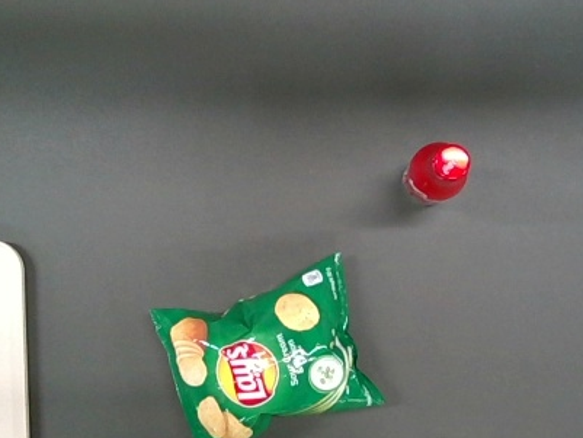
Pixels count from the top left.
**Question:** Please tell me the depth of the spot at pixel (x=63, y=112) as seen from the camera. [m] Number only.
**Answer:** 0.618

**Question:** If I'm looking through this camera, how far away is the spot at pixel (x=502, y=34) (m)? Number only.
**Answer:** 0.574

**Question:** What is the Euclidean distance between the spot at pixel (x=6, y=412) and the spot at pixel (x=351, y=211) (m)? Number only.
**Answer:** 0.413

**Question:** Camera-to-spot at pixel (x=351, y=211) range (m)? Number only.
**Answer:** 0.586

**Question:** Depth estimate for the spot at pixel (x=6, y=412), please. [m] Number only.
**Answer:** 0.616

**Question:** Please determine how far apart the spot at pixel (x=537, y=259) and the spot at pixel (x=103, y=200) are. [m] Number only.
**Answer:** 0.445

